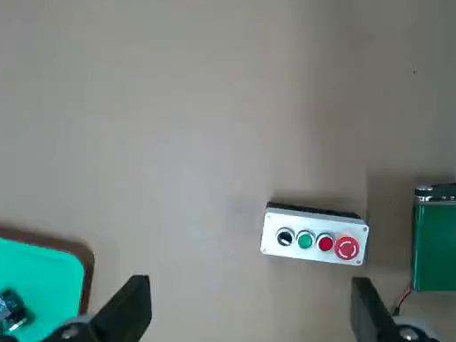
Lateral offset direction of the green button at 303,241 relative to the TCP: left or right?

Right, I think.

Please estimate the fingertips' distance from the red mushroom stop button at 347,248. (in centimeters)

My estimate: 41.1 cm.

how much further does the gripper need to advance to be level with the green button at 303,241
(in centimeters)

Approx. 38.2 cm.

